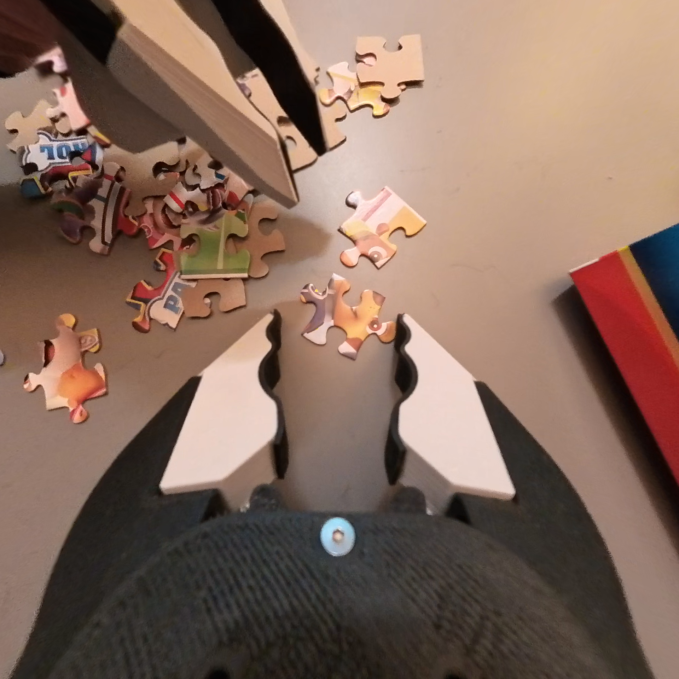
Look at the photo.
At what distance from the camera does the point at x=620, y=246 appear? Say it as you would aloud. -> one hundred fifty-eight millimetres
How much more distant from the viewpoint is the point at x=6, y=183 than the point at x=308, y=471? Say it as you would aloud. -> twenty-four millimetres
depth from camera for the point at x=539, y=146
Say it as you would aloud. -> one hundred sixty-seven millimetres
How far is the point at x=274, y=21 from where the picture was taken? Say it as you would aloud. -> ninety-eight millimetres
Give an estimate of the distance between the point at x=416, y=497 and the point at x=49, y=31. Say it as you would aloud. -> one hundred fifty-nine millimetres
